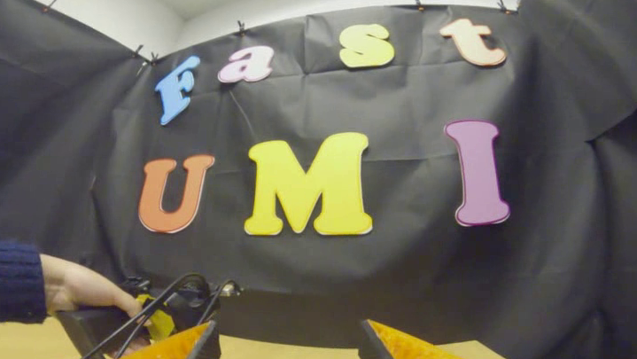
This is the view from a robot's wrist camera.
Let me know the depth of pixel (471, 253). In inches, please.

17.0 inches.

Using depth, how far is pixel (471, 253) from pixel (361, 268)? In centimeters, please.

~20.3 centimeters

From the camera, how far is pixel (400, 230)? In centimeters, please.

Estimated at 45.8 centimeters.

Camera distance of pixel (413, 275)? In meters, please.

0.451 meters from the camera.

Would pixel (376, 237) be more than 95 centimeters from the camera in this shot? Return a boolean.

False

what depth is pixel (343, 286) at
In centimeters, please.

Maybe 46.9 centimeters.

